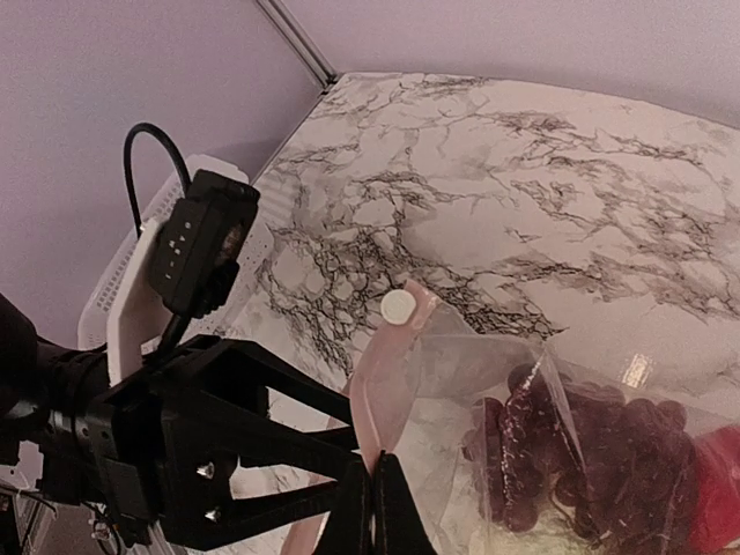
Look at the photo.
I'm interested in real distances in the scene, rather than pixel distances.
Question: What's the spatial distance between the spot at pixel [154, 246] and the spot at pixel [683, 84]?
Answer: Somewhere around 0.480 m.

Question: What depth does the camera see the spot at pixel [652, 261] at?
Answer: Its depth is about 0.269 m.

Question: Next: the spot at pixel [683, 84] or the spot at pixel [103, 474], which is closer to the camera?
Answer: Should be the spot at pixel [103, 474].

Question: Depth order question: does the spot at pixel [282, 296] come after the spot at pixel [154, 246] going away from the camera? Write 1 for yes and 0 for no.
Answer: 1

